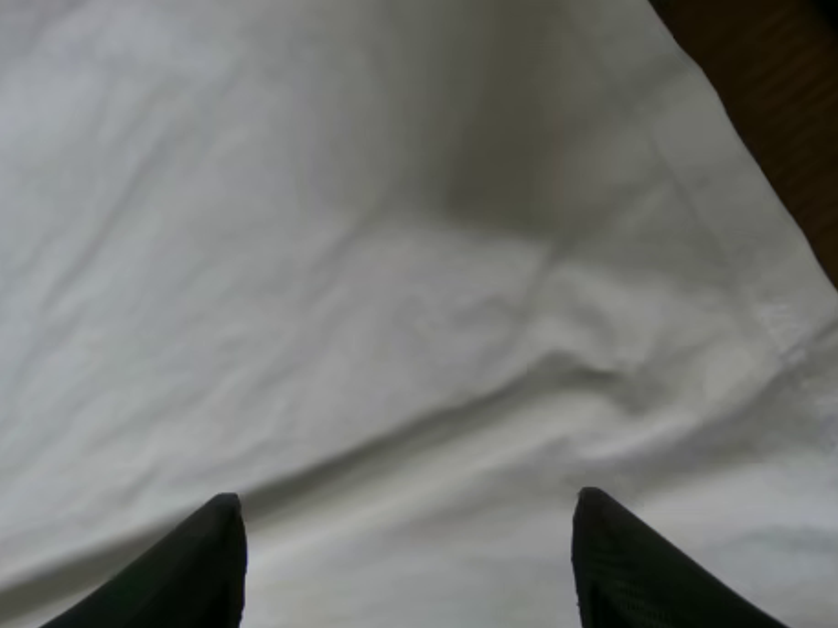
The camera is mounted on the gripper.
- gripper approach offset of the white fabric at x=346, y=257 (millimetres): 117
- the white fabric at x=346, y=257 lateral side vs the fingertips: left
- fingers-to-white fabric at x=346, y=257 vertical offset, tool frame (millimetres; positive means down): -8
